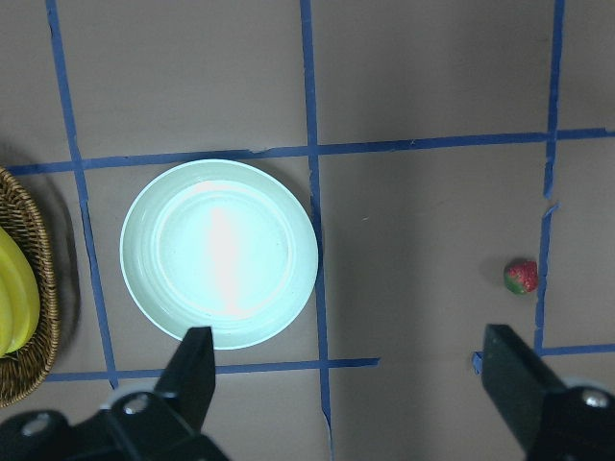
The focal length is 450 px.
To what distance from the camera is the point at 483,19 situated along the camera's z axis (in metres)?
0.426

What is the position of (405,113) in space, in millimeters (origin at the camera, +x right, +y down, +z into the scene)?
(90, -114, 444)

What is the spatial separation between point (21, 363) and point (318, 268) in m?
0.337

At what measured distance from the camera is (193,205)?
0.455 m

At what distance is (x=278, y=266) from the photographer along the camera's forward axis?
0.470 m

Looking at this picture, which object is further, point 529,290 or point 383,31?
point 529,290

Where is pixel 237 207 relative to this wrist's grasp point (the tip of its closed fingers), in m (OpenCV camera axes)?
(-0.090, -0.060, 0.297)

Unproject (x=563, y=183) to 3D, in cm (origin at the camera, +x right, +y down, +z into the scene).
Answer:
(25.5, -4.6, 46.1)

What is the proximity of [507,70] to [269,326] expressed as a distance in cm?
35.0

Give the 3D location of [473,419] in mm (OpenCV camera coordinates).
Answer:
(183, 221, 520)

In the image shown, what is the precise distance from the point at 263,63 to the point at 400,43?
0.132 metres

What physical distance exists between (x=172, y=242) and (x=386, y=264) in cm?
22.5

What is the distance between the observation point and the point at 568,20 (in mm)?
427

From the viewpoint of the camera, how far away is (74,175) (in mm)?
456

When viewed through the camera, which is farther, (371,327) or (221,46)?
(371,327)

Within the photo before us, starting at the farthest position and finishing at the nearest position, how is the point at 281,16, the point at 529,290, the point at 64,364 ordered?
the point at 64,364, the point at 529,290, the point at 281,16

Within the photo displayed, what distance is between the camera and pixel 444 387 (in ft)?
1.676

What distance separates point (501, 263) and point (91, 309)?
1.457ft

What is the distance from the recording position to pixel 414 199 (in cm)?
46.3

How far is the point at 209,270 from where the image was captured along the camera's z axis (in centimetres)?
47.1

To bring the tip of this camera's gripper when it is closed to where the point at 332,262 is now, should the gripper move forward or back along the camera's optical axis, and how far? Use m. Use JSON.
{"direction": "forward", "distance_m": 0.318}

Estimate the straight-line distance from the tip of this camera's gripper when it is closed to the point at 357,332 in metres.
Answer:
0.346

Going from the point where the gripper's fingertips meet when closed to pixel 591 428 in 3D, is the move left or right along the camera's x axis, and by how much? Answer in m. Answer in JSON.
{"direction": "right", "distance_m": 0.045}

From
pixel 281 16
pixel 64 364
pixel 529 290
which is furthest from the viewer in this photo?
pixel 64 364

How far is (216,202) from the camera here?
0.455 meters

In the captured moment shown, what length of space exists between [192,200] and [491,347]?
1.204ft

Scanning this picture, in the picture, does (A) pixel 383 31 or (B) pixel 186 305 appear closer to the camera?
(A) pixel 383 31
